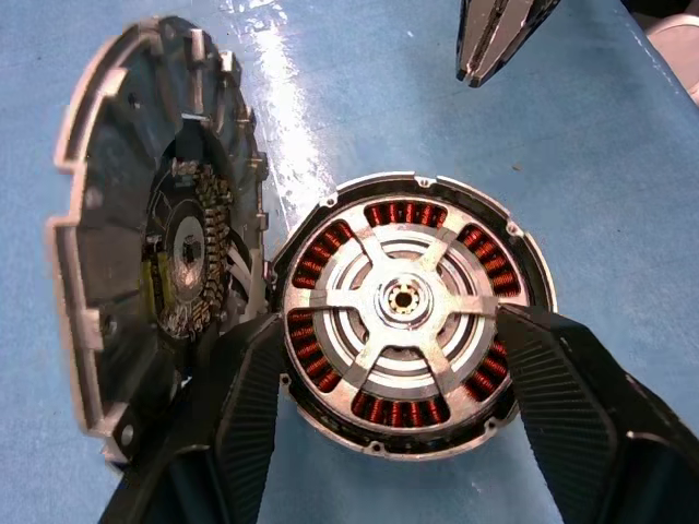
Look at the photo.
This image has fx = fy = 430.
Q1. What distance is the spot at pixel (114, 108) from the camera at? Answer in cm. Tell me briefly.
A1. About 6.6 cm from the camera.

Q2. How far is the spot at pixel (400, 416) beyond the spot at pixel (117, 320) as seen from the camera? Answer in cm. Tell me briefly.
A2. About 6.5 cm further away.

Q3. How distant is the spot at pixel (638, 78) from the spot at pixel (117, 320)? Answer in cm. Tell me briefly.
A3. Somewhere around 23.7 cm.

Q4. Tell me if the spot at pixel (638, 78) is beyond 26 cm from the camera. True or false?
A4. false

Q5. How far into the scene is the spot at pixel (187, 269), counting from the camera? Answer in cm. Tell me briefly.
A5. The camera is 9.9 cm from the spot at pixel (187, 269).

Q6. From the camera, how far is the spot at pixel (69, 25)? Answer in cm. Tell me briefly.
A6. It's 21.7 cm away.

